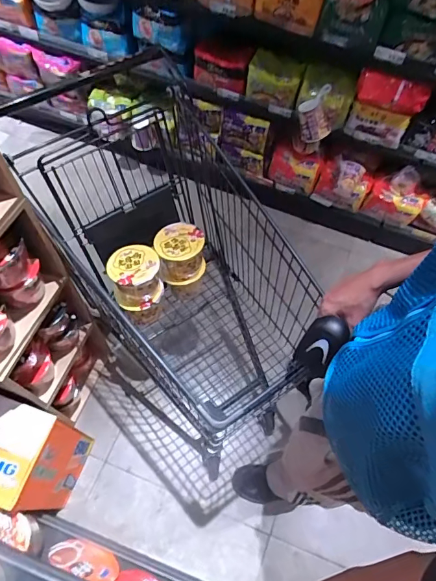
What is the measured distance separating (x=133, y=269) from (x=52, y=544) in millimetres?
767

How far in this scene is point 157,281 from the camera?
107.8 cm

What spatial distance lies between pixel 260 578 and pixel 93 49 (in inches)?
75.24

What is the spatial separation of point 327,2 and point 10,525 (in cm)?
162.3

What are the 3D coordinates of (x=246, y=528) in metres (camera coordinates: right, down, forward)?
(0.092, 0.753, 1.268)

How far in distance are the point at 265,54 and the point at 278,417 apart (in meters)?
1.254

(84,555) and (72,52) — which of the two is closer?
(84,555)

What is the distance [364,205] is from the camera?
1.623m

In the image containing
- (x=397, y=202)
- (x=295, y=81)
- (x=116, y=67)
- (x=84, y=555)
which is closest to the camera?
(x=116, y=67)

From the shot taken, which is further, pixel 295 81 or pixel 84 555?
pixel 295 81

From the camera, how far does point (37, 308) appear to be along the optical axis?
0.967 metres

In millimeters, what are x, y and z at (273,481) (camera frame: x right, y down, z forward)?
(177, 609, 1277)

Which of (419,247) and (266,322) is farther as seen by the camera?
(419,247)

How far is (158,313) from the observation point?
44.84 inches

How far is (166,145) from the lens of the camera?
169.1cm

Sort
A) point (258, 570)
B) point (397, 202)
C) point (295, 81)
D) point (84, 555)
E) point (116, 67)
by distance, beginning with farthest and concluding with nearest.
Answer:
point (397, 202)
point (295, 81)
point (258, 570)
point (84, 555)
point (116, 67)

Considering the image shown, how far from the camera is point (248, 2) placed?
3.936 ft

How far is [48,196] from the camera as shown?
918mm

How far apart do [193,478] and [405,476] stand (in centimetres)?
102.4

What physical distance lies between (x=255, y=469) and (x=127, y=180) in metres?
1.353

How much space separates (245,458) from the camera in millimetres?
1369

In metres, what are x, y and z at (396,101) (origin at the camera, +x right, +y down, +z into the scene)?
(0.564, -0.598, 1.277)

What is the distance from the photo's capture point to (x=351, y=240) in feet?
5.859
